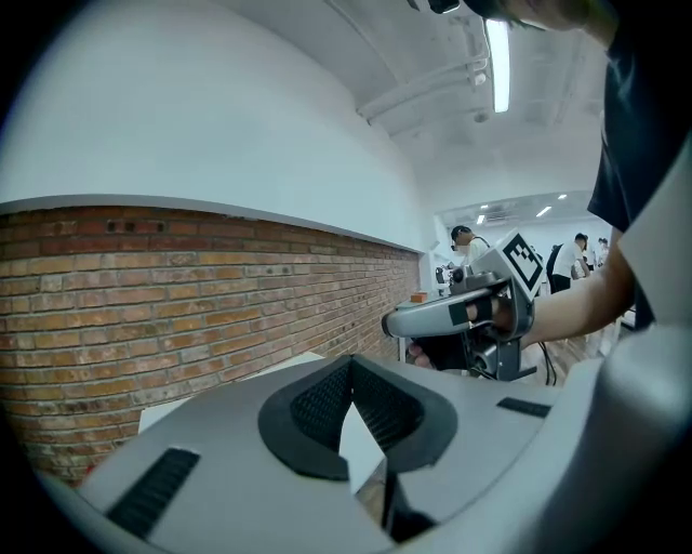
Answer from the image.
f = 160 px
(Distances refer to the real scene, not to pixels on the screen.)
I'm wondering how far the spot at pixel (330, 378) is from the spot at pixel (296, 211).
28.9 in
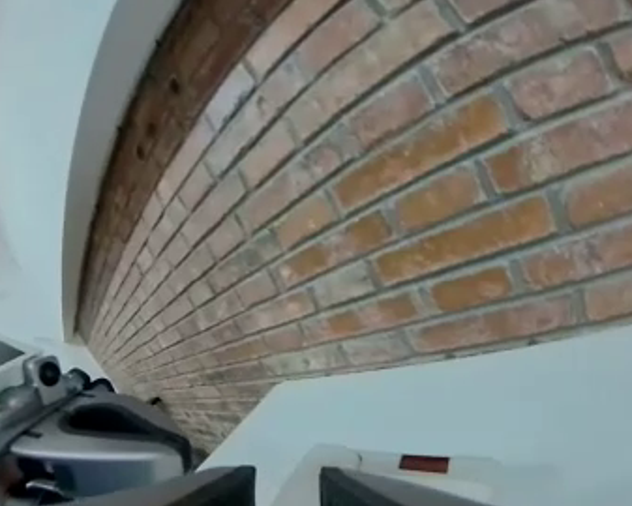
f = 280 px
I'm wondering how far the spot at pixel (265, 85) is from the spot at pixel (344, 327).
15.5 in
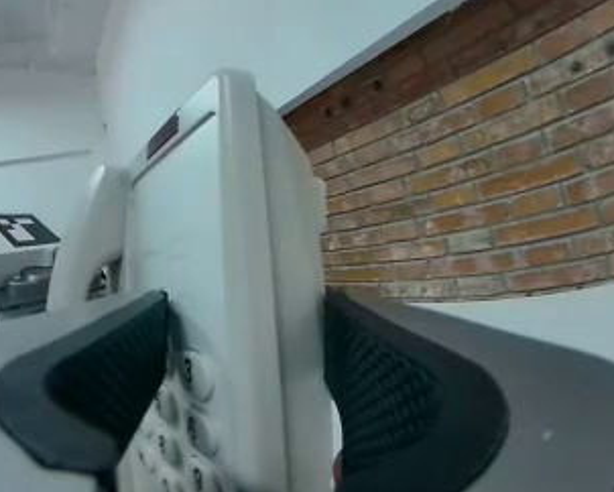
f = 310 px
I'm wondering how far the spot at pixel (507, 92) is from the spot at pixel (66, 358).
31.3 in
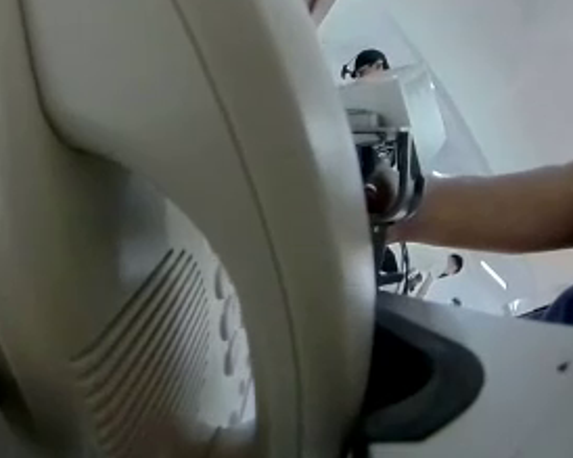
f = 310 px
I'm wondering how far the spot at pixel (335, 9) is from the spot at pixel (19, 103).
82.8 in
